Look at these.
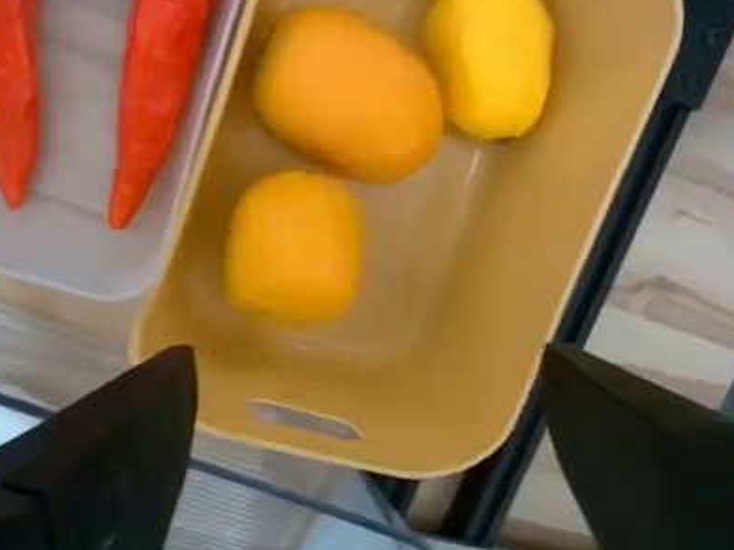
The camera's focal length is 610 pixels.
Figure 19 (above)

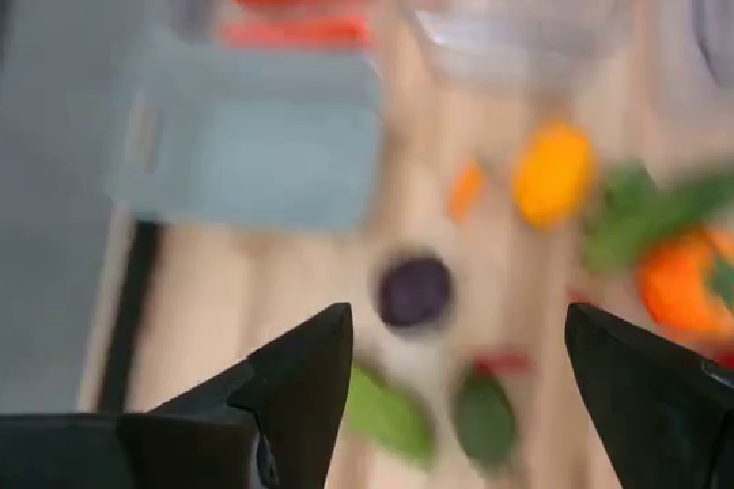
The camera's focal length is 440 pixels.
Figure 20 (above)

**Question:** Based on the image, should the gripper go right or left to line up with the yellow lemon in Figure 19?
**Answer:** Right

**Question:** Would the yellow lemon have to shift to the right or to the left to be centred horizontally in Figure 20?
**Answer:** Left

